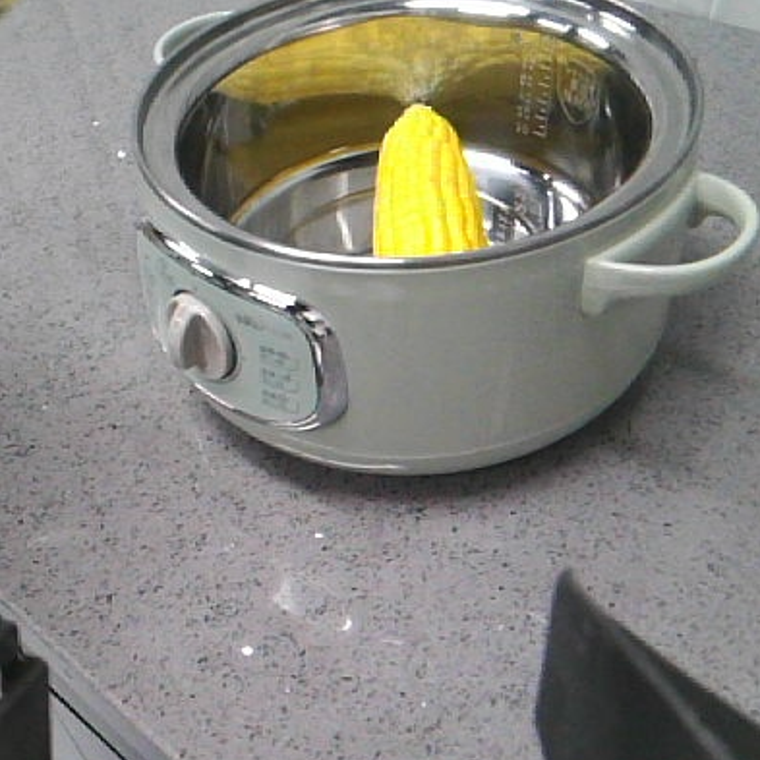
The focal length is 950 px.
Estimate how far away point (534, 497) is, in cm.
42.3
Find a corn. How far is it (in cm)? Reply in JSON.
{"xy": [426, 202], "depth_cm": 42.0}
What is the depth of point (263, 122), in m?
0.487
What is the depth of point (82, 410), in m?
0.493
